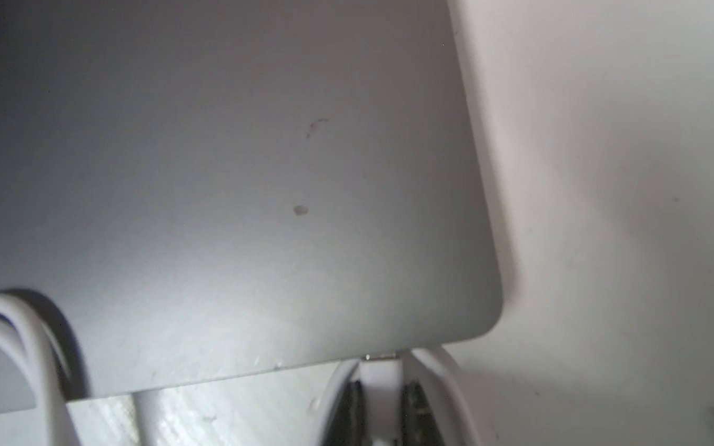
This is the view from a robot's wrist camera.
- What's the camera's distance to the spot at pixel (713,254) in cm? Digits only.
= 9.9
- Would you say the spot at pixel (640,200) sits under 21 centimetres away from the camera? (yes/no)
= Yes.
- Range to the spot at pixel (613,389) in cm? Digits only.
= 9.6
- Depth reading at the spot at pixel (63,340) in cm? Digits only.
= 9.5
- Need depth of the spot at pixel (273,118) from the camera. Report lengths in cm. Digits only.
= 10.2
